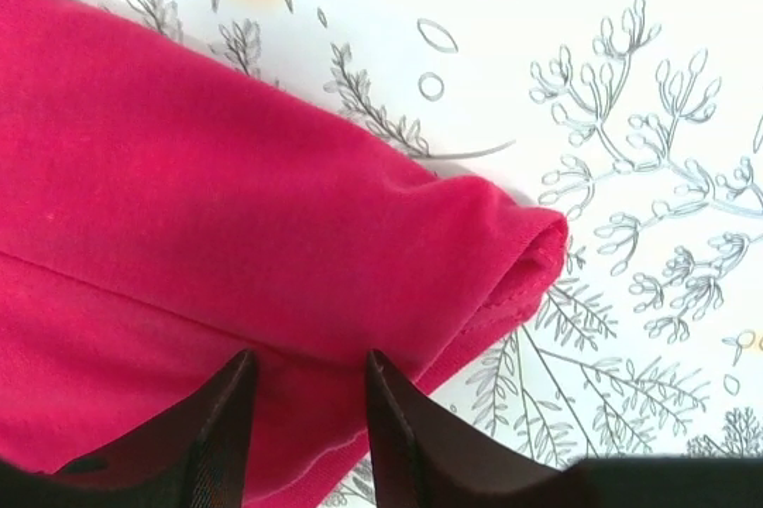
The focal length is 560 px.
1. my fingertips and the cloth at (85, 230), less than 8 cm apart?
yes
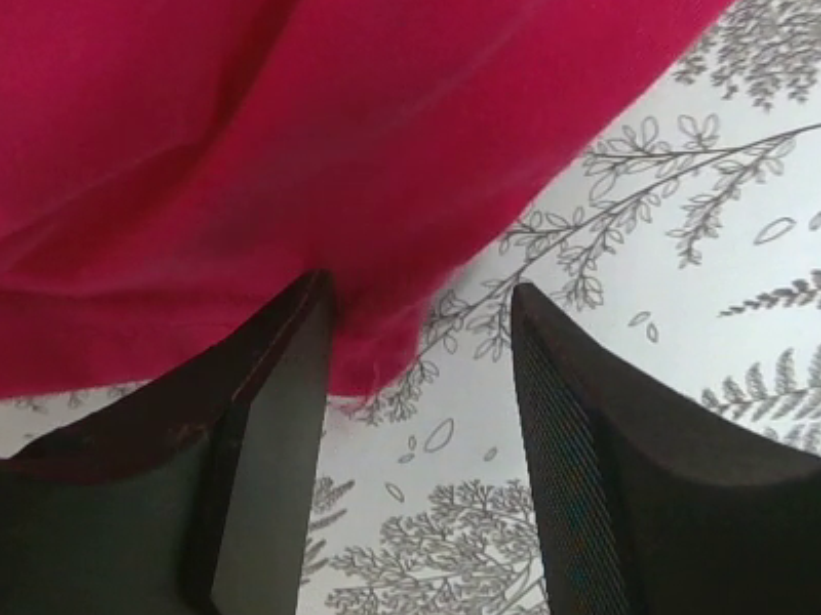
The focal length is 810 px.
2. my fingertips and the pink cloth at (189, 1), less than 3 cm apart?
no
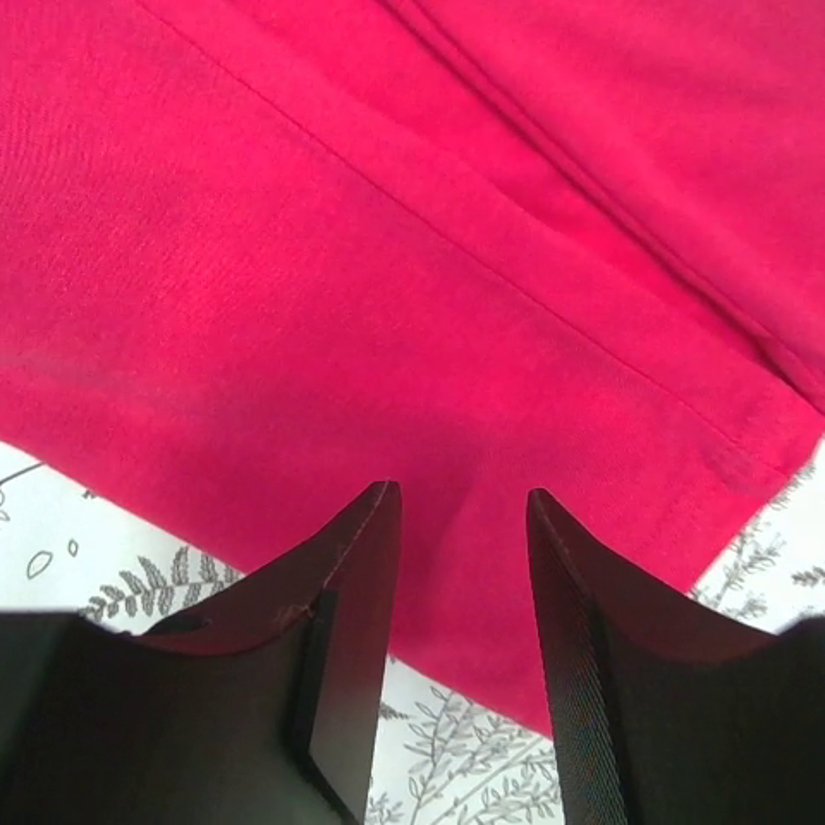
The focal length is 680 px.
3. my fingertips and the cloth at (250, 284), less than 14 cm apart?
yes
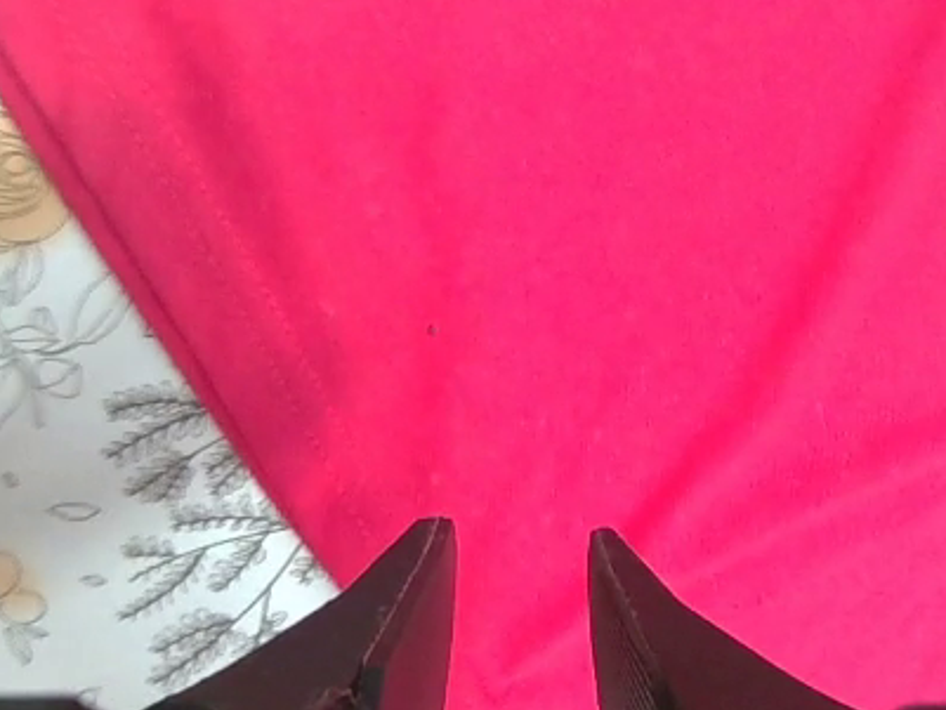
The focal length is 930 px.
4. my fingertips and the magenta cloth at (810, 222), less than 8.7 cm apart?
no
